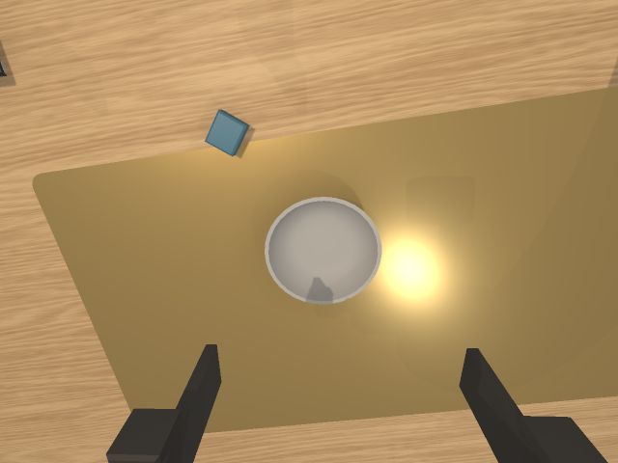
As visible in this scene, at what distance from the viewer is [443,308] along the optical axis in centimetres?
29.0

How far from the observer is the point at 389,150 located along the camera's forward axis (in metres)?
0.244

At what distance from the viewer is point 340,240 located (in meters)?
0.265

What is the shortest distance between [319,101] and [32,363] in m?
0.369

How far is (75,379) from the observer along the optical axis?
0.326 meters

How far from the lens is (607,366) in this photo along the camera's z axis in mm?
308

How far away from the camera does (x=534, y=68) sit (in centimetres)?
22.4

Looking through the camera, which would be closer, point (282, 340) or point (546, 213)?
point (546, 213)

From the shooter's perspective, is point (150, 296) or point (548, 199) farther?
point (150, 296)

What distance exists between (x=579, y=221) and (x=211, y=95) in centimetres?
30.2

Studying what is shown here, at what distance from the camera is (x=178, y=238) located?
27.2 centimetres

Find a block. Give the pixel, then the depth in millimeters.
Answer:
(227,132), 229 millimeters

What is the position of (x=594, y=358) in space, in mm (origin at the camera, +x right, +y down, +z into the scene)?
(268, 119, 305)

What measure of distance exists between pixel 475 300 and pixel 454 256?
0.049m

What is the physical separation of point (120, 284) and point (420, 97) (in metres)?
0.291

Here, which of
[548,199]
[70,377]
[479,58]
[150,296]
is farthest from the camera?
[70,377]

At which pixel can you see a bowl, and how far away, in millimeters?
(323,250), 269 millimeters

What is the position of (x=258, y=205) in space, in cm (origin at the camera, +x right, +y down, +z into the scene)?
(-4.1, -2.1, 26.1)

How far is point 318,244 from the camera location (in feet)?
0.876
